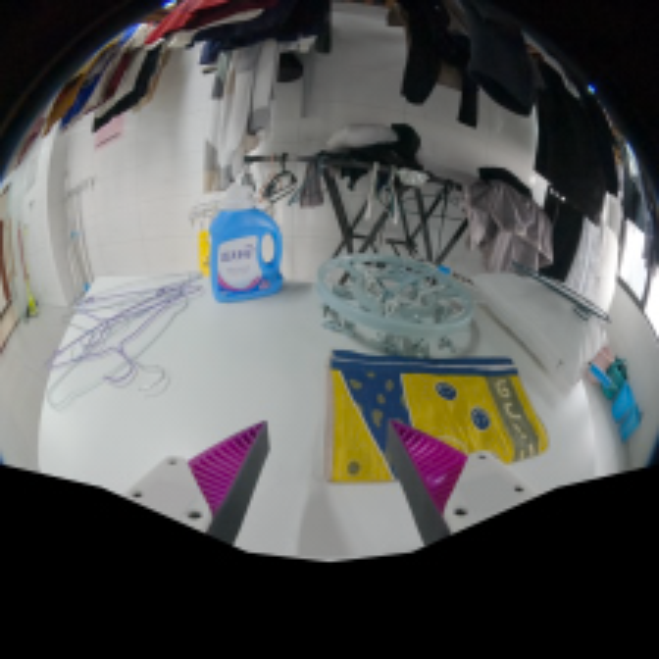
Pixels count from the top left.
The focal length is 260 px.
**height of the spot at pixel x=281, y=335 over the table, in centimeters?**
0.0

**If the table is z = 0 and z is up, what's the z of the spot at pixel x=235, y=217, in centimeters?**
17.3

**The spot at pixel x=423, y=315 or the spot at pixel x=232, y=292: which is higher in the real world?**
spot at pixel x=423, y=315

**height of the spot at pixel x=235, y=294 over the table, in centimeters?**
1.6

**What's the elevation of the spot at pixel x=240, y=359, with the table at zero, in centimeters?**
0.0

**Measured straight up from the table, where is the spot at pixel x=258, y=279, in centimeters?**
4.0

